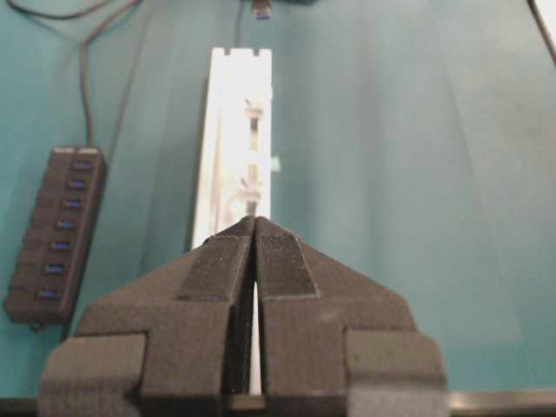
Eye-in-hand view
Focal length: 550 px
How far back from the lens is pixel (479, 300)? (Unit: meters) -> 0.435 m.
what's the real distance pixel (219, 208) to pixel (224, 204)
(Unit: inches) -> 0.2 in.
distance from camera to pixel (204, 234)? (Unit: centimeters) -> 43.9 cm.
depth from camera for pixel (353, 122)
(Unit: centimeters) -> 55.2 cm.
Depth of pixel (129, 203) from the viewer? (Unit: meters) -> 0.482 m.
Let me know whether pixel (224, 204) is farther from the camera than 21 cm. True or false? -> True.
